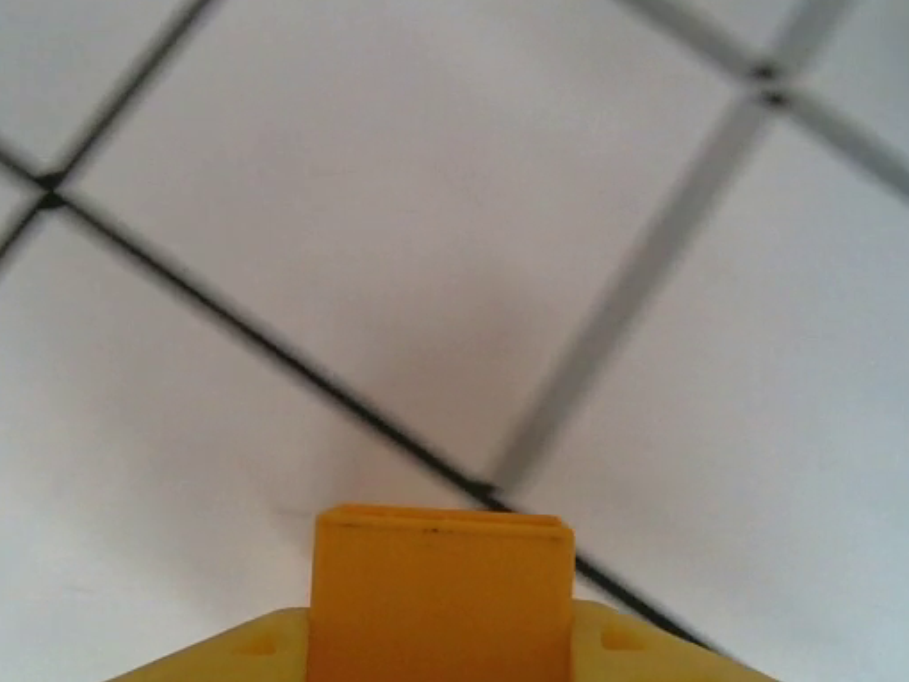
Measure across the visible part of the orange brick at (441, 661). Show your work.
Physical span ≈ 2.9 cm
Edge pixels: (308, 658), (570, 664)
Span in the image = √((570 - 308)² + (664 - 658)²) = 262 px
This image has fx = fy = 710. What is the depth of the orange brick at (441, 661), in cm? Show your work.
Depth = focal length · physical span / span in the image = 710 · 2.9 / 262 = 7.9 cm
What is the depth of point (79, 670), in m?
0.123
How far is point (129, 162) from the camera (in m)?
0.130
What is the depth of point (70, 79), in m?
0.131
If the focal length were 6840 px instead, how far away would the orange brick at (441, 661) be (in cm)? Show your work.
Depth = focal length · physical span / span in the image = 6840 · 2.9 / 262 = 75.7 cm
